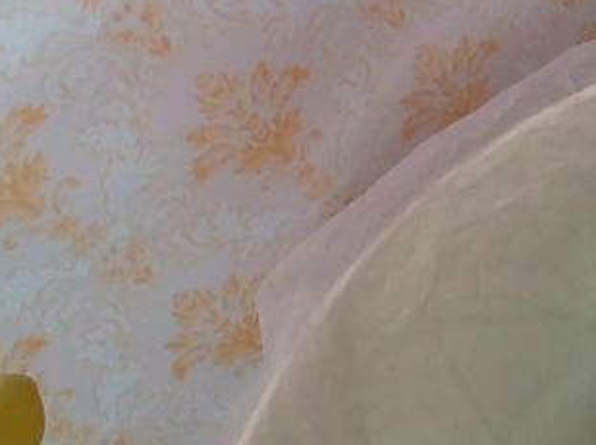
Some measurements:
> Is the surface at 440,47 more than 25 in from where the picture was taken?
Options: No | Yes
No
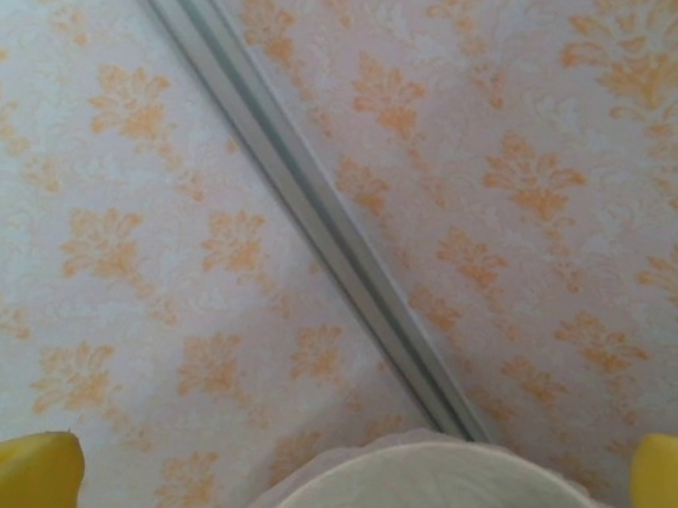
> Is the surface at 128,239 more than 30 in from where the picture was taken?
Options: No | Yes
No
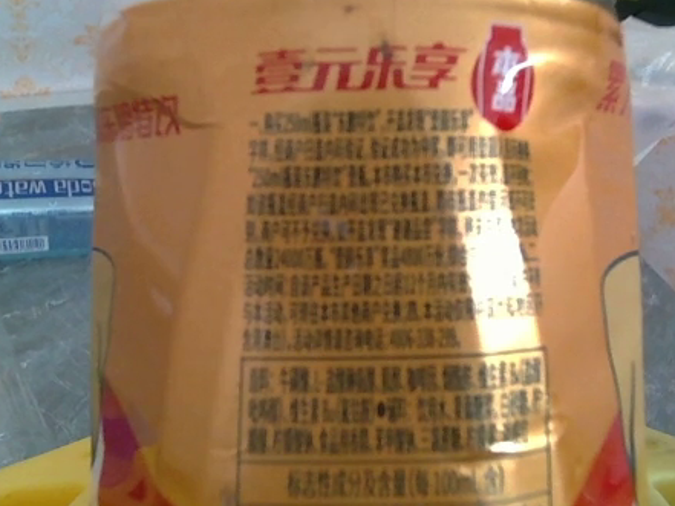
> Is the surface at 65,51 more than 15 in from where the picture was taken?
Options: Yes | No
Yes
